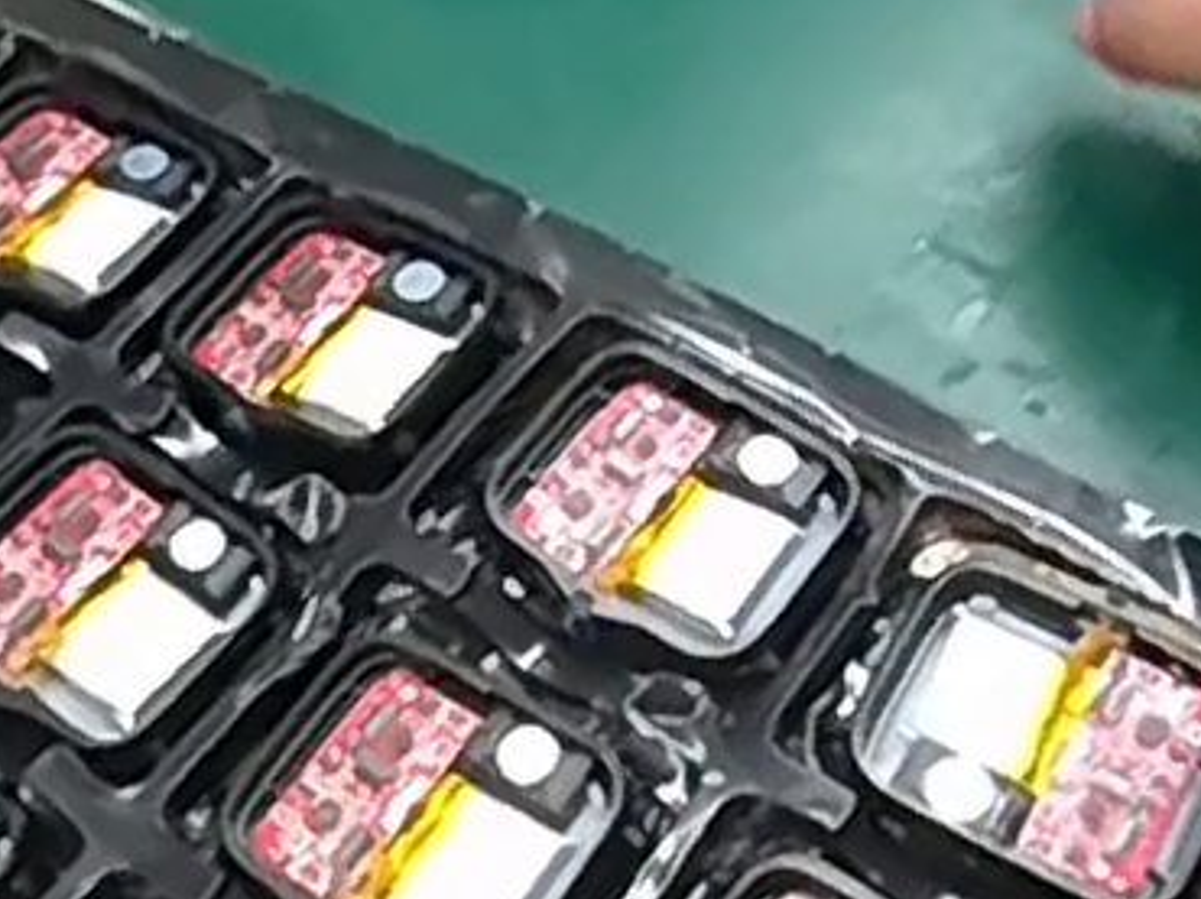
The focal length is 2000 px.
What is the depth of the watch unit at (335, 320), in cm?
28.8
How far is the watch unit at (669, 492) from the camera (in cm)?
26.3
